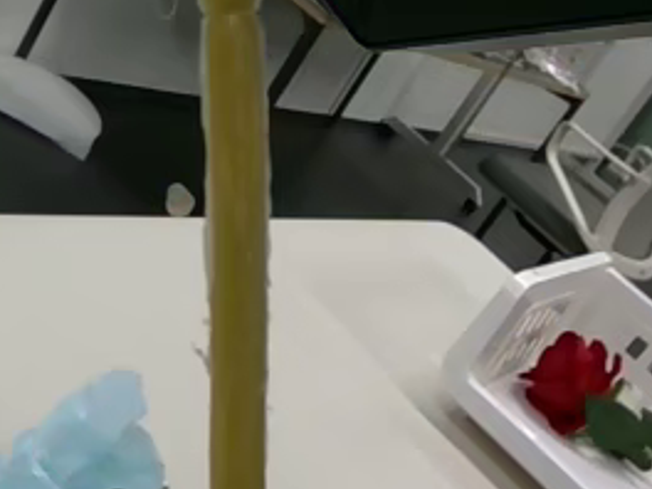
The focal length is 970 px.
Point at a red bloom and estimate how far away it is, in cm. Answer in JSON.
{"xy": [564, 384], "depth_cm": 80.3}
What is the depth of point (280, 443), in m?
0.605
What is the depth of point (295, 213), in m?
2.929
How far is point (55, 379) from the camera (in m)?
0.545
